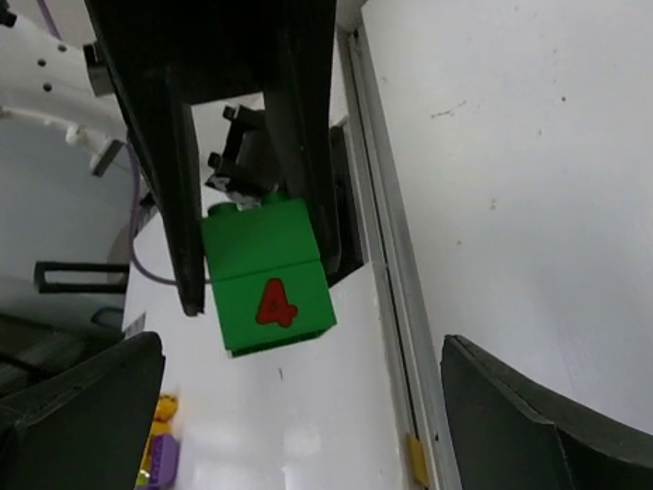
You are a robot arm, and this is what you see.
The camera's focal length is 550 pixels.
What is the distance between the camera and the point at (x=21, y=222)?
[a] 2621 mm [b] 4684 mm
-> [a]
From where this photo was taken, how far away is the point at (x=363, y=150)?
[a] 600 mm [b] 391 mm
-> [a]
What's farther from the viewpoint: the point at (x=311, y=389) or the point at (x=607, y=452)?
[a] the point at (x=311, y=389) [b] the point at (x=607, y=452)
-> [a]
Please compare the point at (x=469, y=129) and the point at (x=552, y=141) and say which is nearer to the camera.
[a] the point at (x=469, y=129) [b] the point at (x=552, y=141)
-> [b]
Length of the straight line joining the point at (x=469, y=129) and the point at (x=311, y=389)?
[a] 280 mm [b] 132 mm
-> [a]
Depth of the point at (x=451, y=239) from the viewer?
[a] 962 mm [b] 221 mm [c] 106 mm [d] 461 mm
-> [d]
